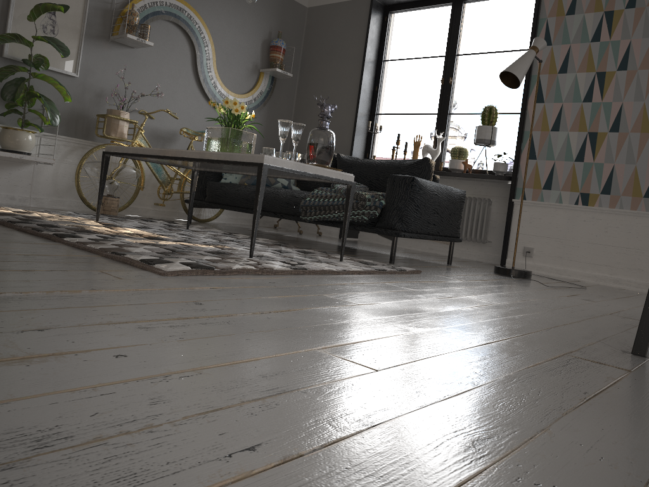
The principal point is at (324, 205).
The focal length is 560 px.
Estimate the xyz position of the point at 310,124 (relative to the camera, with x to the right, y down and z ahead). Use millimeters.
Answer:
(-163, -923, 6428)

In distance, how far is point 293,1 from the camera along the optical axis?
643 centimetres

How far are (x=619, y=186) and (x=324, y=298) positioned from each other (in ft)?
11.1

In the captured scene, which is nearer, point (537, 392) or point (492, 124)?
point (537, 392)

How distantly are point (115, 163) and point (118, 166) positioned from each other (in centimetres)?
6

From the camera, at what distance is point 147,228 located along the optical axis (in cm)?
358

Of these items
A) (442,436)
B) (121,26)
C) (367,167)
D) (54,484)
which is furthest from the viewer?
(121,26)

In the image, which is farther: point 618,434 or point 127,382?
point 618,434

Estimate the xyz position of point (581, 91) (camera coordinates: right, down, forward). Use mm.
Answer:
(2097, -926, 4575)

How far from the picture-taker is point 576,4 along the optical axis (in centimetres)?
467

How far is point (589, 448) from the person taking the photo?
2.70ft

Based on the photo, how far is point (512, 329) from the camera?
5.74ft

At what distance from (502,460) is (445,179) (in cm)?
499

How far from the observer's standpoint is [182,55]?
5371 mm

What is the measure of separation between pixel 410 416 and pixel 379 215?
300cm

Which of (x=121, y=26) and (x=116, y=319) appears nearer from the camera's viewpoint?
(x=116, y=319)

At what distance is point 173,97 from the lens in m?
5.35

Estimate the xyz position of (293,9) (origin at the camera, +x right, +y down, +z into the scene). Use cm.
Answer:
(-35, -225, 645)

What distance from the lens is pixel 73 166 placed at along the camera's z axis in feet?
15.3

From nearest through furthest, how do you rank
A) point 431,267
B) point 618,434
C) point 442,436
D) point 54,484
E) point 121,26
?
point 54,484 → point 442,436 → point 618,434 → point 431,267 → point 121,26

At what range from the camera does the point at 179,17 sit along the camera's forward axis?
5259 mm

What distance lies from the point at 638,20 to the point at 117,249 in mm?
4212

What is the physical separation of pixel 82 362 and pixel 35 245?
1524 millimetres
